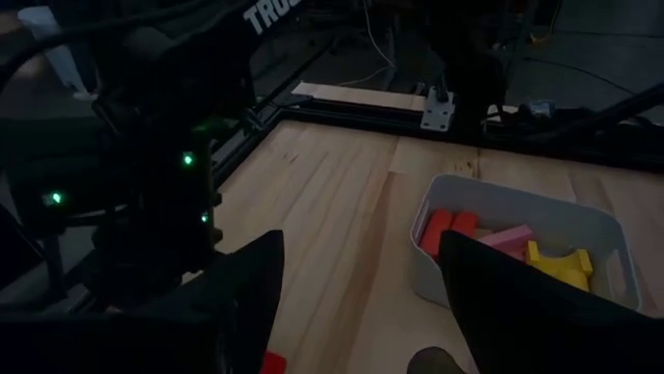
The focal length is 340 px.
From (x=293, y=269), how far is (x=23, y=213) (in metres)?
0.266

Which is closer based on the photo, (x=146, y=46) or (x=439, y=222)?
(x=146, y=46)

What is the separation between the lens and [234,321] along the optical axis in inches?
2.64

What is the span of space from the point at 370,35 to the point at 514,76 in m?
1.338

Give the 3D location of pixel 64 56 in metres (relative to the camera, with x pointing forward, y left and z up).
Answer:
(2.879, 2.338, 1.154)

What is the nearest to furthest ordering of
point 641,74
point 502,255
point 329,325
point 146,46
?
point 502,255
point 146,46
point 329,325
point 641,74

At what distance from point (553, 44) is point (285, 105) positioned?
12.679 feet

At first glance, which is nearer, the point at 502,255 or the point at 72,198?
the point at 502,255

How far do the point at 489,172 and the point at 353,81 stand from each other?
102.43 inches

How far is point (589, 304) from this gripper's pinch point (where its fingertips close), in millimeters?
61

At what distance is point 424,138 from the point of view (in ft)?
2.089

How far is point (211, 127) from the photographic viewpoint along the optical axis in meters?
0.246

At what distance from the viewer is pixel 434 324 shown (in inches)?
13.81

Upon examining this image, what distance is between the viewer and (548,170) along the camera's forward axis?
55.0cm

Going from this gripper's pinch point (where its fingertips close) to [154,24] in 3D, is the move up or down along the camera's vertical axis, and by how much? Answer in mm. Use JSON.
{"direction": "up", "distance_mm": 124}

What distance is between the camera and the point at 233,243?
1.470 ft

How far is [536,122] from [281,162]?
48.5cm

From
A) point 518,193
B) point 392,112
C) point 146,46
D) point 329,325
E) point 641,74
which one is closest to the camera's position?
point 146,46

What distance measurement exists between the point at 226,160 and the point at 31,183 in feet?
1.253

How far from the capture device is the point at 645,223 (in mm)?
454

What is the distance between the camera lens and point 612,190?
509mm

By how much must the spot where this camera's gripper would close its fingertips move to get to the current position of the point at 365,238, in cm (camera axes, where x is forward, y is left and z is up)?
(33.8, -3.1, -4.5)

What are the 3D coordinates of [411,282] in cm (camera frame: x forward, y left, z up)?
(39.3, -9.0, -10.8)

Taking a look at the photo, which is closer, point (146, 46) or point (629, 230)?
point (146, 46)

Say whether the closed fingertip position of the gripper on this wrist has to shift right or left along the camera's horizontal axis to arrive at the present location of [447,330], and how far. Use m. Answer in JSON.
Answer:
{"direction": "right", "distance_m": 0.107}

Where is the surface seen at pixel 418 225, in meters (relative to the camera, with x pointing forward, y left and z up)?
(0.383, -0.096, -0.041)

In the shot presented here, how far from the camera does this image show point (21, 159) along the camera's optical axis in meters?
0.201
